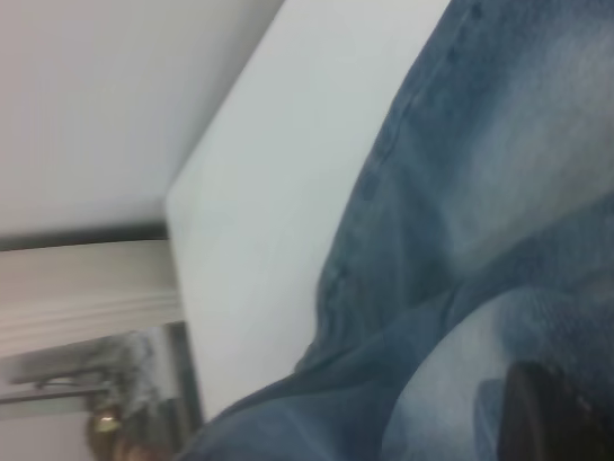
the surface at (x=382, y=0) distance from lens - 461 mm
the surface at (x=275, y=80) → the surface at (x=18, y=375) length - 1718 mm
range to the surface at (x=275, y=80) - 631 mm
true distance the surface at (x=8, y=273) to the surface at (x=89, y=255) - 121 mm
